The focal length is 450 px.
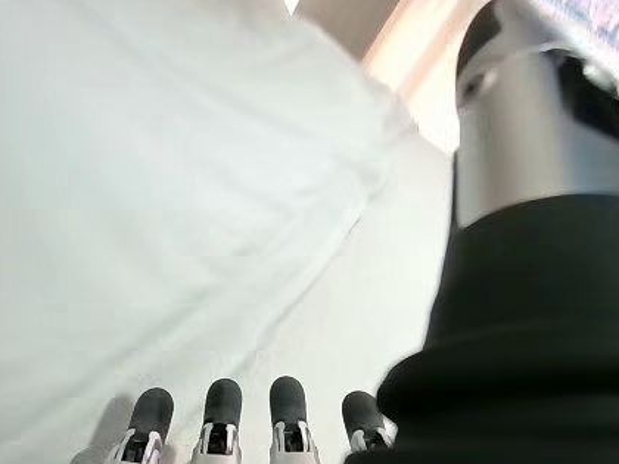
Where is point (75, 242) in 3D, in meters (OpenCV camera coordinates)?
(-0.139, 0.006, 0.260)

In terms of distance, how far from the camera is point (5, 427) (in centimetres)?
19.0

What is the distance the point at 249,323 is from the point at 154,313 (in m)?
0.065

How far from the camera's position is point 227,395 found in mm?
132

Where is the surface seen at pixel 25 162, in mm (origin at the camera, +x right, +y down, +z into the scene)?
(-174, -43, 269)

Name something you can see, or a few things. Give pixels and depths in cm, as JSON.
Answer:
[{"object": "duvet", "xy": [52, 192], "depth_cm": 26.8}]

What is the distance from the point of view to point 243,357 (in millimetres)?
274

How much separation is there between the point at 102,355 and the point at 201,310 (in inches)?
2.75

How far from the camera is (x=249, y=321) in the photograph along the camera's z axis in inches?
11.68

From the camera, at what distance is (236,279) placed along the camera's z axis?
1.036 feet

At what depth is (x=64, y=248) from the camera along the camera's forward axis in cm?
25.3

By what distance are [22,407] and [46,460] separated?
29 millimetres

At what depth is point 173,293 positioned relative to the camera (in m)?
0.277

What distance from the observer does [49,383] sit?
0.208 meters
